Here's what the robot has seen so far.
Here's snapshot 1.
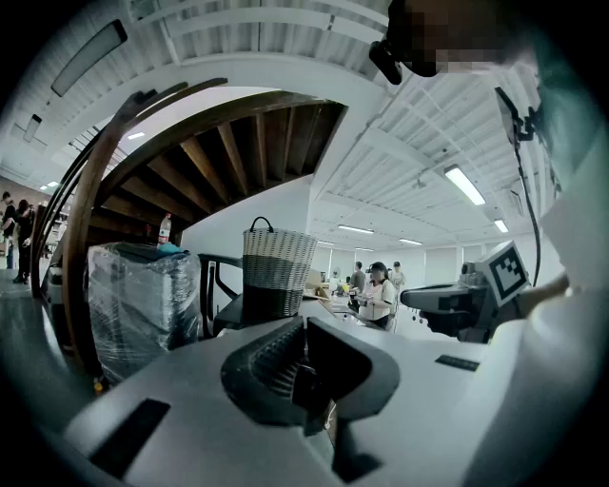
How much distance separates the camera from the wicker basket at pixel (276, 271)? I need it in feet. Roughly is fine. 2
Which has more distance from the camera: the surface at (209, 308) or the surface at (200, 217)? surface at (200, 217)
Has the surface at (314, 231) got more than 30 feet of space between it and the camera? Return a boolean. False
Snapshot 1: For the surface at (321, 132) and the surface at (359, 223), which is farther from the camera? surface at (359, 223)
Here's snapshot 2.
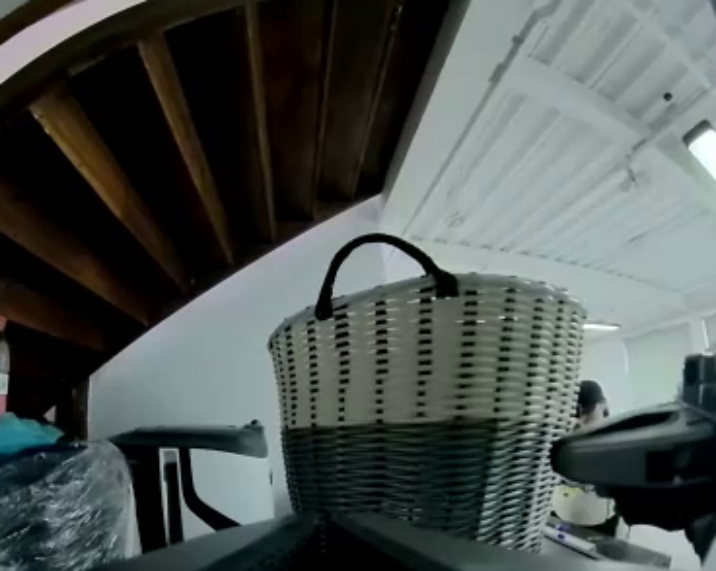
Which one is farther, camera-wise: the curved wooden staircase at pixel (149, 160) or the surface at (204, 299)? surface at (204, 299)
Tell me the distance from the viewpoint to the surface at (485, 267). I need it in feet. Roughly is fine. 10
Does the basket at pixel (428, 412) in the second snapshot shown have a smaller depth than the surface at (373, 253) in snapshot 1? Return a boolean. True
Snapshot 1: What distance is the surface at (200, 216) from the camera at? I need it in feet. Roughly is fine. 6
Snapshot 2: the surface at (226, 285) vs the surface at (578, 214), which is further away surface at (578, 214)
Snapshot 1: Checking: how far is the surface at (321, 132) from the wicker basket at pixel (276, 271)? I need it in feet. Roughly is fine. 5
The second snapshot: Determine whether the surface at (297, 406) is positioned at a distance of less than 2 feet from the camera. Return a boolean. True
